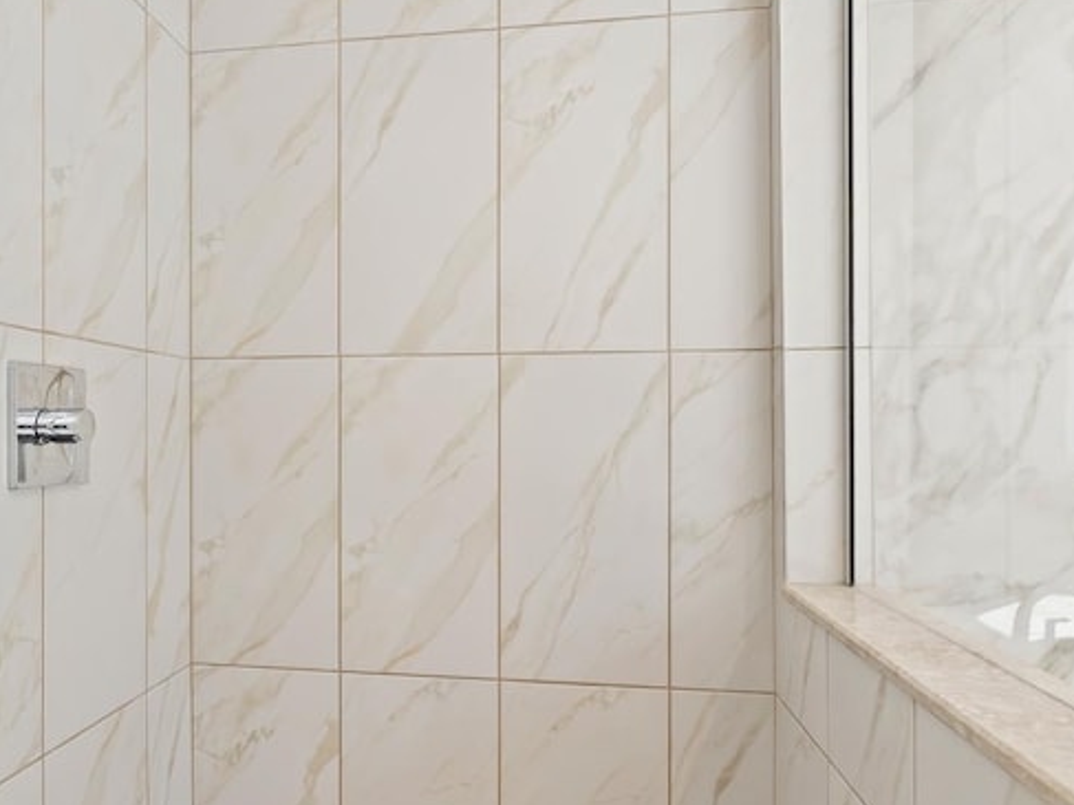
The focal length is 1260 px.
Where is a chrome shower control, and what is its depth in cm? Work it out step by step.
Location: (47, 426)
Edges: (43, 367), (49, 488)
Apparent size = √((49 − 43)² + (488 − 367)²) = 121 px
Actual size ≈ 17.0 cm
Depth = focal length × actual size ÷ apparent size = 1260 × 17.0 ÷ 121 = 177.0 cm
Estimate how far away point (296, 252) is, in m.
2.327
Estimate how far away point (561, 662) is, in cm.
223.2
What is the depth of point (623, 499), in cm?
221.2
